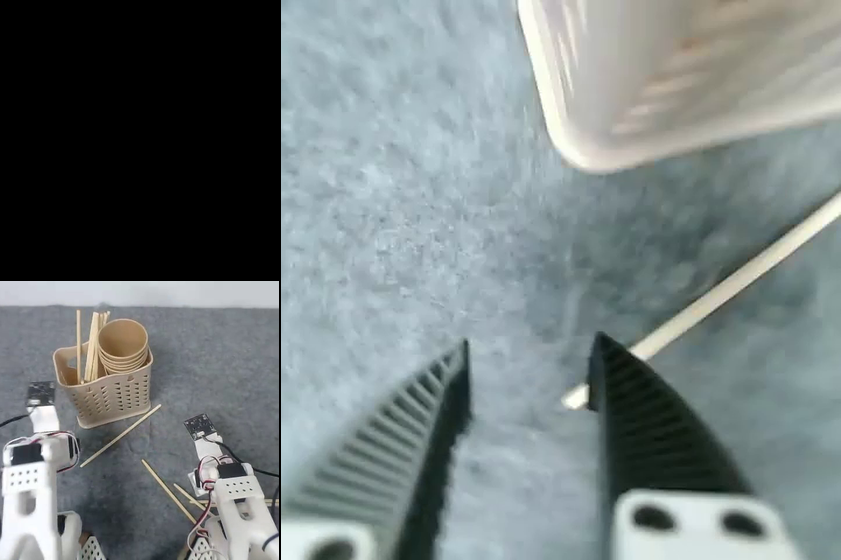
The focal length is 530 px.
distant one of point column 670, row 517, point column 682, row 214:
point column 682, row 214
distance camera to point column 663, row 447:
93 mm
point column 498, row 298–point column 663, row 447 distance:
82 mm
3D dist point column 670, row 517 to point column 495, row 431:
101 mm
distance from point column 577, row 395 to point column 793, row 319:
70 mm
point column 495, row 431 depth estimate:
168 mm
